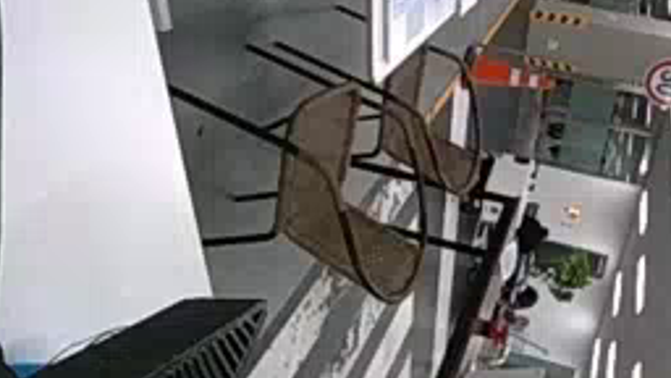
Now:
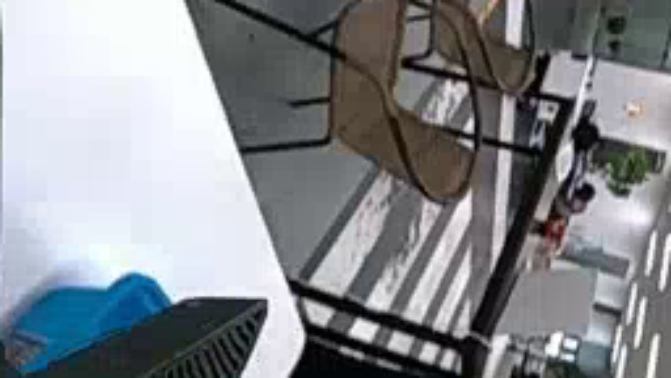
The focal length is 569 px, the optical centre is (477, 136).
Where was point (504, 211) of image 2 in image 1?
[445, 319]
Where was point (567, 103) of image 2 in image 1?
[511, 203]
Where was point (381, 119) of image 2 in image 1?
[329, 213]
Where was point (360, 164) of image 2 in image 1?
[300, 264]
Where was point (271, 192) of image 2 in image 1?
hidden
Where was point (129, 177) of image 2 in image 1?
[94, 253]
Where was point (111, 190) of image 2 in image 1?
[75, 265]
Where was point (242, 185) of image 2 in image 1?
[198, 268]
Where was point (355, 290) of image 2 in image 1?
out of view
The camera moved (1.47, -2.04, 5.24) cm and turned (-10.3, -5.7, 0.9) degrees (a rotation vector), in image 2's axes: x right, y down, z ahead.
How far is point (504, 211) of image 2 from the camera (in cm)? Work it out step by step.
In image 1: (445, 319)
Lens distortion: small
With the camera's turn undone = (445, 319) rotated by (10.3, 5.7, -0.9) degrees = (504, 211)
Disparity in x = 504 - 504 = 0 px, too small to triangulate
Depth ≈ 718.3 cm
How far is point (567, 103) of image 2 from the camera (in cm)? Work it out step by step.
In image 1: (511, 203)
Lens distortion: small
With the camera's turn undone = (511, 203) rotated by (10.3, 5.7, -0.9) degrees = (568, 99)
Disparity in y = 99 - 103 = -4 px, too small to triangulate
Depth ≈ 229.9 cm
